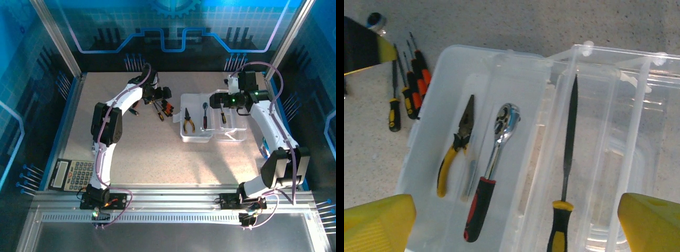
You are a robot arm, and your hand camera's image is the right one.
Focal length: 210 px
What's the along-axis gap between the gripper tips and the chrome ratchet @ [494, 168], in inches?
4.2 inches
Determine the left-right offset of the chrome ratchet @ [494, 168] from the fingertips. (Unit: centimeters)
left 2.2 centimeters
